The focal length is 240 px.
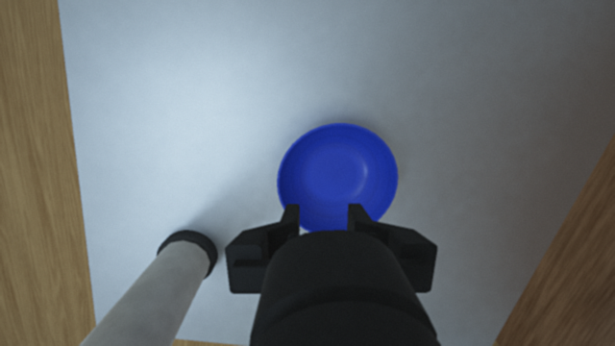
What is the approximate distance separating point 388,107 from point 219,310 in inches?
17.67

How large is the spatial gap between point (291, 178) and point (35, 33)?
1.21 m

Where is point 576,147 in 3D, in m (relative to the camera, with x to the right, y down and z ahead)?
(0.402, -0.038, 0.358)

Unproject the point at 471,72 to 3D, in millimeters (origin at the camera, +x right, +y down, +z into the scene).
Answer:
(219, -134, 320)

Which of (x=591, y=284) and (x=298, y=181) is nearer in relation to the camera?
(x=298, y=181)

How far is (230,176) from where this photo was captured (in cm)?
35.4

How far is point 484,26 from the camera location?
0.30 metres

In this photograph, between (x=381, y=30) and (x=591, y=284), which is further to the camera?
(x=591, y=284)

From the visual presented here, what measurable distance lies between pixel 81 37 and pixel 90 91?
63mm

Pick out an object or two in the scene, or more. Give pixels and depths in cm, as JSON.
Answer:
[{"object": "bowl", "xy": [337, 175], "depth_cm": 35.5}]

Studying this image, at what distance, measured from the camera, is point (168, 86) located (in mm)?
313

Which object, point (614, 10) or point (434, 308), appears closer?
point (614, 10)

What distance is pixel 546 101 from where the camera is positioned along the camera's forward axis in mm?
335

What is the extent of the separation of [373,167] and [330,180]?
0.213 feet

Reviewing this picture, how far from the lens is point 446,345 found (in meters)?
0.48

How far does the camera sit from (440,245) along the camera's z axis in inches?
15.94

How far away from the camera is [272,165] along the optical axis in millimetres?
351

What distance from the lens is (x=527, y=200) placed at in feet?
1.26
